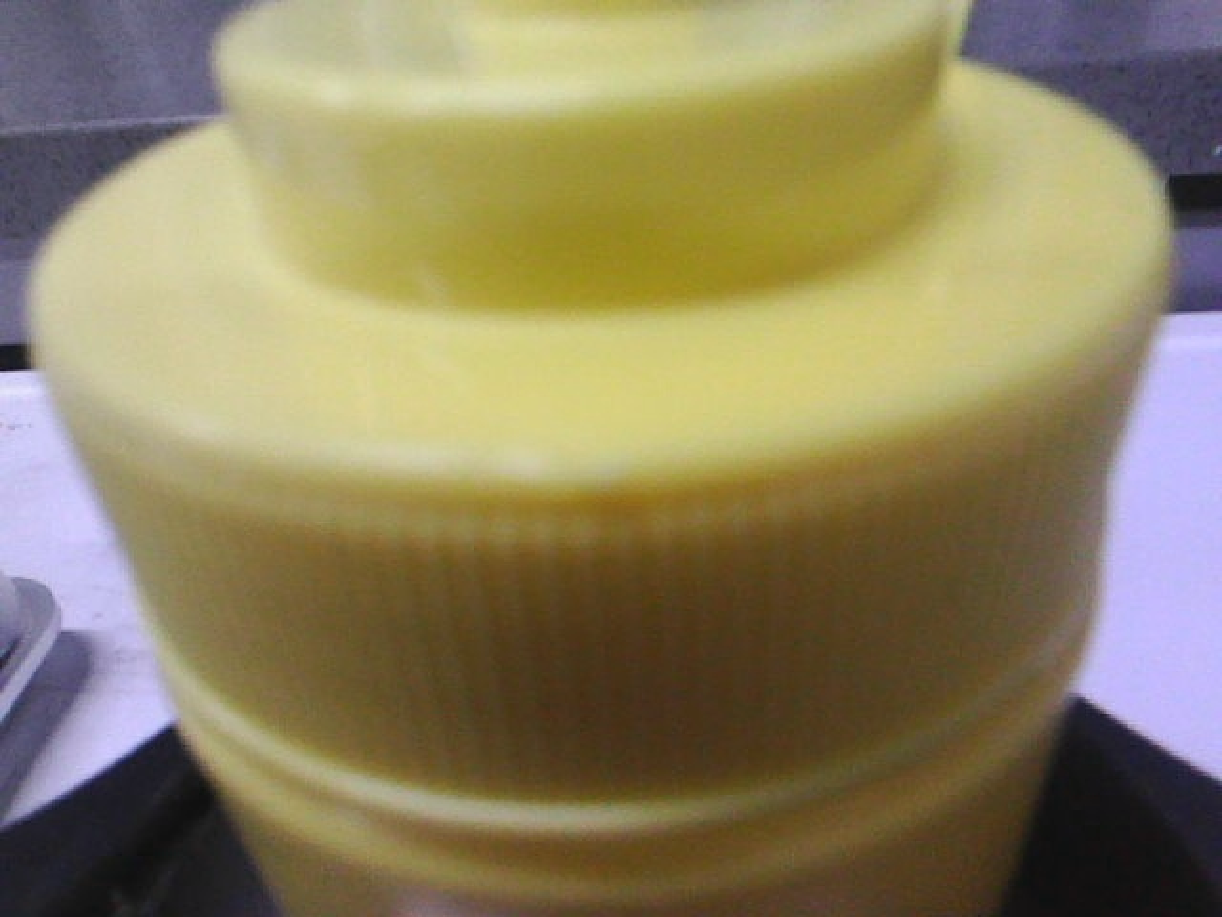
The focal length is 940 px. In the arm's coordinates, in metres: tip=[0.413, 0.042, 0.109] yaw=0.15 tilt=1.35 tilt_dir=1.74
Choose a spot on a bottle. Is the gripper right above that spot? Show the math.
Bottle: at (592, 402)
Spot straight below the gripper: (629, 695)
Gap right in the picture: about -0.001 m
Gap up in the picture: about 0.020 m
Picture right, in the arm's axes = (cos(yaw), sin(yaw)) = (cos(0.15), sin(0.15)) = (0.989, 0.149)
Picture up, in the arm's axes = (-sin(yaw), cos(yaw)) = (-0.149, 0.989)
Move = gap right * picture right + gap up * picture up = -0.001 * (0.989, 0.149) + 0.020 * (-0.149, 0.989) = (-0.004, 0.020) m
New position = tip + move = (0.413, 0.042) + (-0.004, 0.020) = (0.409, 0.062) m
Distance to move = sqrt((-0.004)^2 + 0.020^2) = 0.02040 m
Lined up (within 0.02 m)? 0.02040 >= 0.02, so no
